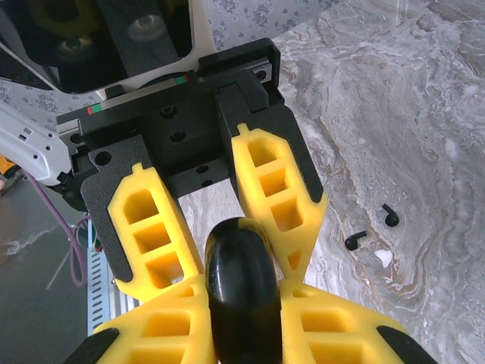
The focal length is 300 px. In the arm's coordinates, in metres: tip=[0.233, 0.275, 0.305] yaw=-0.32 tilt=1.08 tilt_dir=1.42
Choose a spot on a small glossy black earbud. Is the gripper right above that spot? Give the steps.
Small glossy black earbud: pixel (392, 219)
Spot straight below the gripper: (246, 294)
Gap right in the image ≈ 0.107 m
Gap up in the image ≈ 0.147 m
Image right, in the arm's axes = (cos(yaw), sin(yaw)) = (cos(-0.32), sin(-0.32)) = (0.949, -0.315)
Image up, in the arm's axes = (-sin(yaw), cos(yaw)) = (0.315, 0.949)
Move = gap right · image right + gap up · image up = 0.107 · (0.949, -0.315) + 0.147 · (0.315, 0.949) = (0.148, 0.106) m
Goal = tip + move = (0.233, 0.275) + (0.148, 0.106) = (0.381, 0.381) m
Distance to move = √(0.148² + 0.106²) = 0.182 m
Lined up (within 0.02 m)? 0.182 ≥ 0.02, so no
